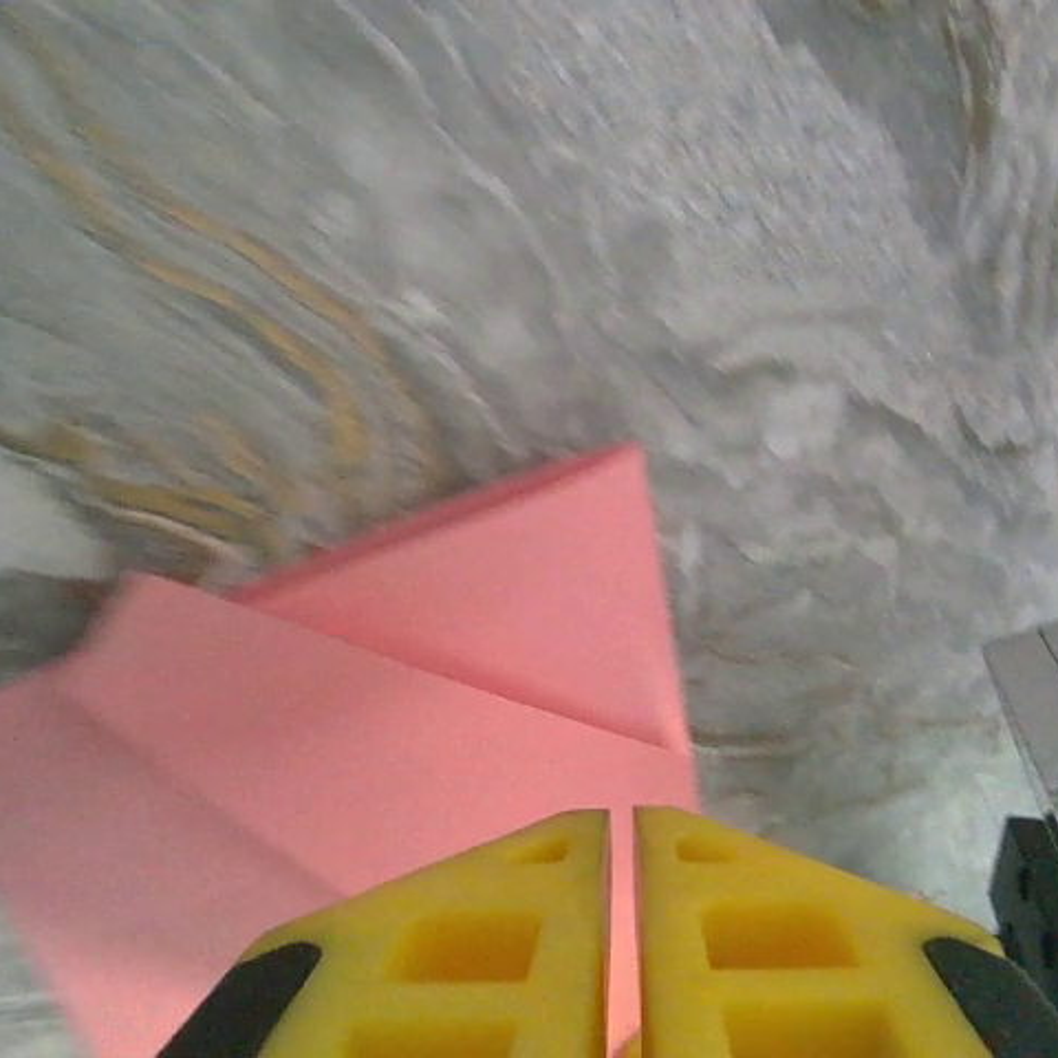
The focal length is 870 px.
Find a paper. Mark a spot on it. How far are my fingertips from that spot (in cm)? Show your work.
Where the fingertips would meet: at (618, 855), depth ~ 9.3 cm
Paper: at (225, 770), depth ~ 11.0 cm
Ahead = object depth - fingertip depth = 11.0 - 9.3 = 1.7 cm
Right of the fingertips ~ -5.0 cm
Down from the fingertips ~ -0.4 cm
Distance = sqrt(ahead**2 + right**2 + down**2) = sqrt(1.7**2 + (-5.0)**2 + (-0.4)**2) = 5.3 cm
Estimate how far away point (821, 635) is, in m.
0.185
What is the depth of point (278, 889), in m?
0.118
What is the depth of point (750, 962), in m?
0.072
